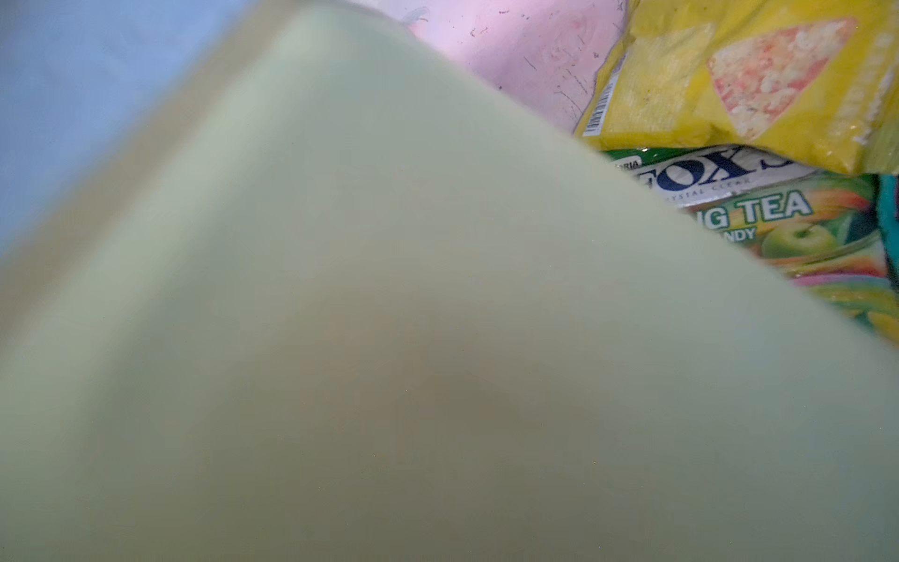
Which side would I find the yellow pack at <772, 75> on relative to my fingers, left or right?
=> right
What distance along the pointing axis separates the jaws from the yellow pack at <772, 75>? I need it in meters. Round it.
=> 0.10m
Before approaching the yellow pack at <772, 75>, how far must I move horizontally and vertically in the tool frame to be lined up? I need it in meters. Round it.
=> 0.14m right / 0.11m up
